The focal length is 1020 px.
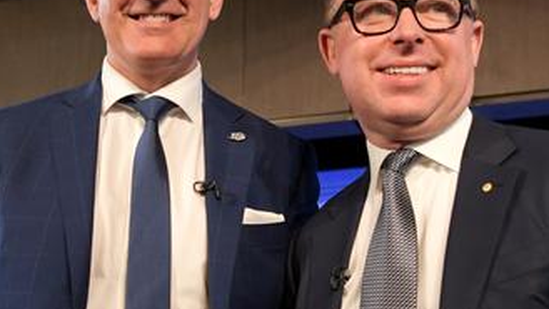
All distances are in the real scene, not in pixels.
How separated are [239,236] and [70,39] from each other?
9.19ft

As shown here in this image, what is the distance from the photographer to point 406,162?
1566 mm

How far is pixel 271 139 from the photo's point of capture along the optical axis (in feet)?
6.12

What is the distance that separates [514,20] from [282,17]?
89 cm

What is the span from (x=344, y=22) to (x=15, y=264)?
2.15 ft

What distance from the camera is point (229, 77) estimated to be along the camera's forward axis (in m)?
3.97

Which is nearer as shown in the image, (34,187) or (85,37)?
(34,187)

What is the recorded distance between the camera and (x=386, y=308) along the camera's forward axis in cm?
142

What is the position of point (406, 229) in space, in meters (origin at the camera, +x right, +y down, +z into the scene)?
(0.19, 0.11, 1.48)

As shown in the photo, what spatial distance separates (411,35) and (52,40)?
3.00m

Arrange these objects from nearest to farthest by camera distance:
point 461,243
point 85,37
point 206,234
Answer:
point 461,243 < point 206,234 < point 85,37

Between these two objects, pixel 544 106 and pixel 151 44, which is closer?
pixel 151 44

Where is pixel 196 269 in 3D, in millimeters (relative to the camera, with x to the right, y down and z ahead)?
(-126, 185, 1641)

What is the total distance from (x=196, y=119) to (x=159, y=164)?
0.51 feet

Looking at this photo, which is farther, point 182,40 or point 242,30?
point 242,30

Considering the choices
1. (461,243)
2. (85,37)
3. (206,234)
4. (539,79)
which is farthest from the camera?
(85,37)

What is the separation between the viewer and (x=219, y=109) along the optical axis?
1.86 m

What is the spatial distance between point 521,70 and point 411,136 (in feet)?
6.84

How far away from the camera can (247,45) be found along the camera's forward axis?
3.98m

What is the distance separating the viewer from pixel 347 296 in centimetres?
155

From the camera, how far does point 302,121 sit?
12.5ft

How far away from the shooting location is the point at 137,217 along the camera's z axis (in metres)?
1.64

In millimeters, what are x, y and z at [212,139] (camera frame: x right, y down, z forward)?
(-108, -26, 1790)
